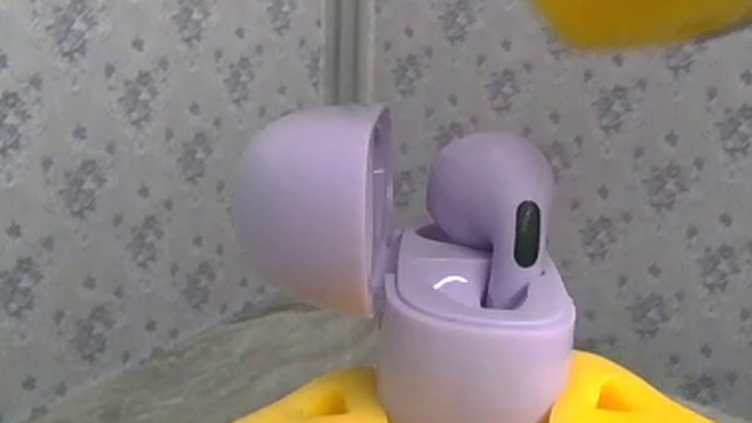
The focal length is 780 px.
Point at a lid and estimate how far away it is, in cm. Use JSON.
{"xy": [314, 171], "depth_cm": 7.7}
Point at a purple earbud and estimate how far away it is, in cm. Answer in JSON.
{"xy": [491, 181], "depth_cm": 8.6}
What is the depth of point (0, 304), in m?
0.586
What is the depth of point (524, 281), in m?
0.081
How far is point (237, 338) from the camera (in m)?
0.729
